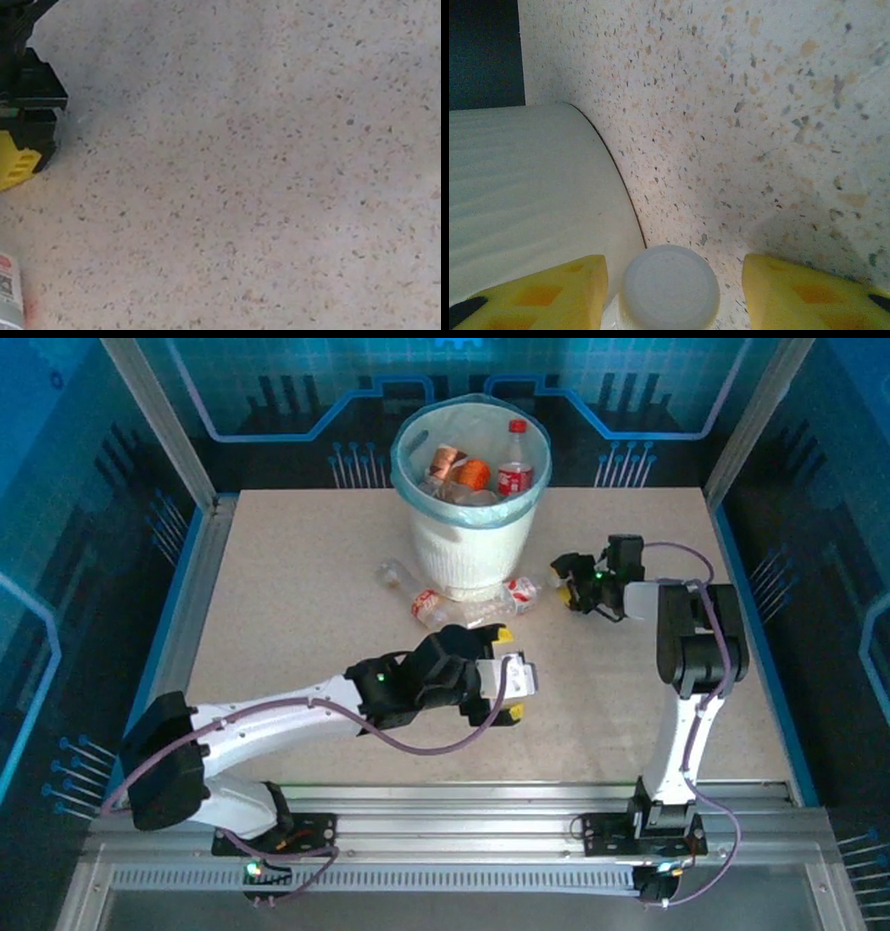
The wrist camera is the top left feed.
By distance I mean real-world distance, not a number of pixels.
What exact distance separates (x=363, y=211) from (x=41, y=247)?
20.5 cm

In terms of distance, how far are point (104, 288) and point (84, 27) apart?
0.210 m

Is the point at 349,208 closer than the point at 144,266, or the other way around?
the point at 349,208

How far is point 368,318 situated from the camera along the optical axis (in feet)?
0.893

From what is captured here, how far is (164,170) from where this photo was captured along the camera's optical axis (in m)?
0.360

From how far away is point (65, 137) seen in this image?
41.0cm

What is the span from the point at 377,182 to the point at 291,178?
45 millimetres

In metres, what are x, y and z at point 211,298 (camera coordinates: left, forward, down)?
(0.005, 0.310, 0.070)

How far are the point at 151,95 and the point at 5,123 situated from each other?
0.095m

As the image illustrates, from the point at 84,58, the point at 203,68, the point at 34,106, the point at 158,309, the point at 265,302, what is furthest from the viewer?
the point at 84,58

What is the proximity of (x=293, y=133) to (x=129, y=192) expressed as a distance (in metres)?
0.107

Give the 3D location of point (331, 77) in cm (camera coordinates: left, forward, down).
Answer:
(-6.1, 33.5, -4.9)

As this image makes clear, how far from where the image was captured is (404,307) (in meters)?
0.267

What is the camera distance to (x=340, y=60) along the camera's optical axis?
33.8cm

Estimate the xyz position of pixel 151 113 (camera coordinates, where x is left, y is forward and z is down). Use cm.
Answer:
(4.5, 38.4, -3.3)

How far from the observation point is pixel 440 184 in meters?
0.283

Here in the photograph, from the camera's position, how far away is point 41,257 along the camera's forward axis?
374 millimetres

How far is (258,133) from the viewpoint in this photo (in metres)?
0.341

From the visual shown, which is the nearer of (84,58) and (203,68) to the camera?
(203,68)

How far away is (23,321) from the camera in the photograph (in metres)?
0.341

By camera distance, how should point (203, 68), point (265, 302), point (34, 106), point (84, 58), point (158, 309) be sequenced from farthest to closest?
1. point (84, 58)
2. point (203, 68)
3. point (34, 106)
4. point (158, 309)
5. point (265, 302)

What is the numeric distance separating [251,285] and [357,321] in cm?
5.7

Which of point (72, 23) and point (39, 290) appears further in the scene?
point (72, 23)
